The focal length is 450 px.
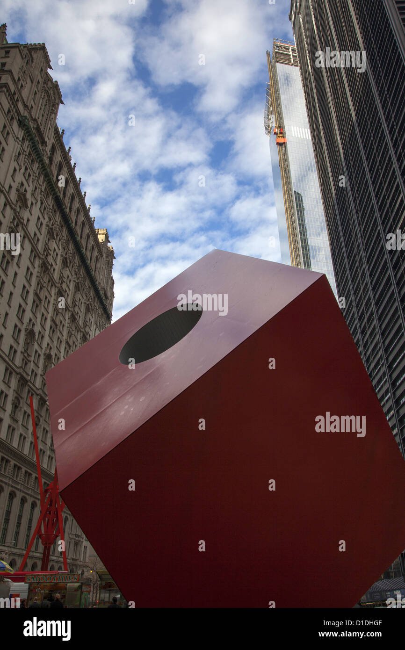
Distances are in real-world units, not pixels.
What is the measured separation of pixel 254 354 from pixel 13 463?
30.2m

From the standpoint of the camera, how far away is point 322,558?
5.82 meters

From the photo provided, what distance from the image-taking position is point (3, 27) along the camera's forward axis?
1505 inches

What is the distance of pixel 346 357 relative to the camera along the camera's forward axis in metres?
6.27

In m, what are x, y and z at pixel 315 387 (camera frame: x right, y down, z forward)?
(1.53, 0.85, 6.05)

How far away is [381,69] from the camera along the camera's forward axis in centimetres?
4597

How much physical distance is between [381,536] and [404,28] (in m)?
48.5

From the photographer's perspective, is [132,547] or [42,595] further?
[42,595]

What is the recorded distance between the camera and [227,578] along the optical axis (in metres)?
5.48

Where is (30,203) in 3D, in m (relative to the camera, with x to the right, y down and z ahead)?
(-14.89, -10.52, 38.69)

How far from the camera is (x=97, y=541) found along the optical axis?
17.5ft

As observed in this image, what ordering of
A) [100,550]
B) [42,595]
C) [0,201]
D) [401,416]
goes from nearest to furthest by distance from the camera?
[100,550], [42,595], [0,201], [401,416]

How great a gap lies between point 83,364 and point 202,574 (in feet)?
13.5

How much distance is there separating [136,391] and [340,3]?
7290 cm

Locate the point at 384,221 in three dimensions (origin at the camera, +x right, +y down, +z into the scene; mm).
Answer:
(18996, -10754, 46562)

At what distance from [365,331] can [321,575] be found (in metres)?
52.4

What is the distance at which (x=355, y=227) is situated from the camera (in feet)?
189

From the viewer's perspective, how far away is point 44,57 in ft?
144

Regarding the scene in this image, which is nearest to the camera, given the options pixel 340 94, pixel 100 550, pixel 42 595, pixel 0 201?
pixel 100 550

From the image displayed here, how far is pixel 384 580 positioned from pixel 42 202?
5079cm

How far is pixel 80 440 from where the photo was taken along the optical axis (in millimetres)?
5930

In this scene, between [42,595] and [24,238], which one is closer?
[42,595]

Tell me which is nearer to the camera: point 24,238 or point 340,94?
point 24,238
